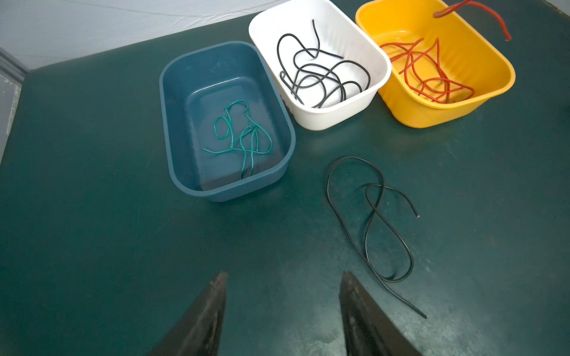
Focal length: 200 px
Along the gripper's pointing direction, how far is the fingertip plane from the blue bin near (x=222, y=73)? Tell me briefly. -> About 34.6 centimetres, forward only.
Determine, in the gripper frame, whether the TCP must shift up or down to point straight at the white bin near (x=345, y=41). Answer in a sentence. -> You'd move up.
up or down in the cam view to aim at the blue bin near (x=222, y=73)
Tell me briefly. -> Needs to go up.
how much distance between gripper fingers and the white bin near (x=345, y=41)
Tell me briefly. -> Close to 40.0 centimetres.
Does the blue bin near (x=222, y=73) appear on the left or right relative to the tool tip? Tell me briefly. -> Going by the photo, left.
